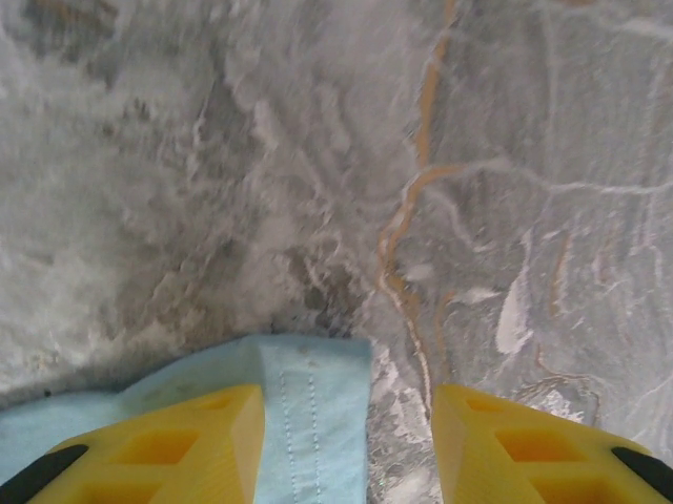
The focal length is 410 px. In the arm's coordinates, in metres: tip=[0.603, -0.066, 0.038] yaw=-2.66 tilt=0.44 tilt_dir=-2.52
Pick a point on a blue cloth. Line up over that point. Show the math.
Blue cloth: pixel (313, 378)
Where the gripper would land: (332, 384)
Offset right in the picture ≈ -0.005 m
Offset up in the picture ≈ 0.003 m
Picture right, in the arm's axes = (cos(yaw), sin(yaw)) = (cos(-2.66), sin(-2.66)) = (-0.886, -0.463)
Picture up, in the arm's axes = (-sin(yaw), cos(yaw)) = (0.463, -0.886)
Move = offset right * picture right + offset up * picture up = -0.005 * (-0.886, -0.463) + 0.003 * (0.463, -0.886) = (0.006, 0.000) m
Target = tip + move = (0.603, -0.066) + (0.006, 0.000) = (0.609, -0.066) m
Length of the move = sqrt(0.006^2 + 0.000^2) = 0.006 m
Lined up already (within 0.02 m)? 0.006 < 0.02, so yes
